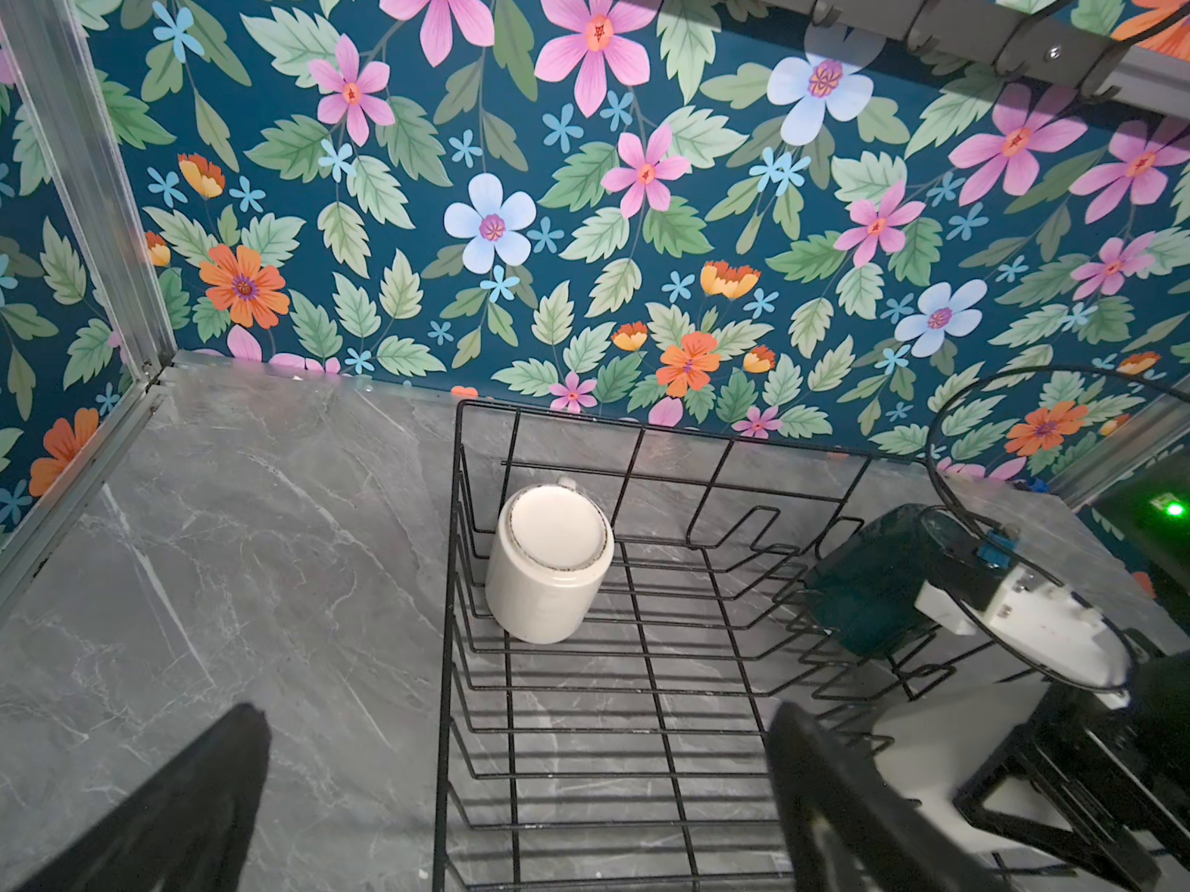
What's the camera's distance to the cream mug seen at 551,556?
The depth is 0.336 m.
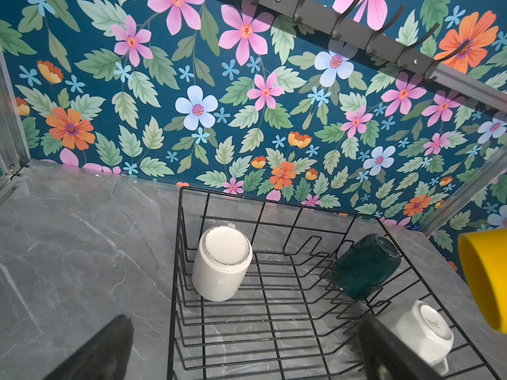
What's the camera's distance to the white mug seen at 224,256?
The depth is 0.331 m.
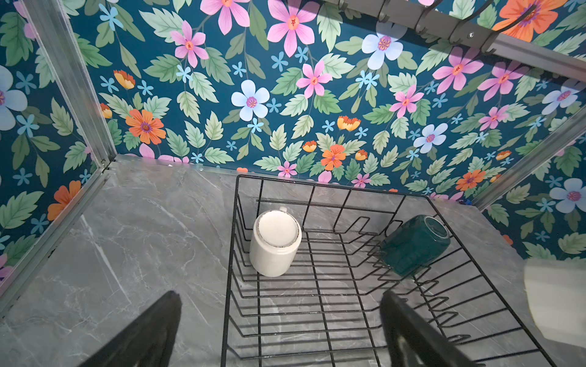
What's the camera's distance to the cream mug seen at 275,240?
The depth is 0.326 m.
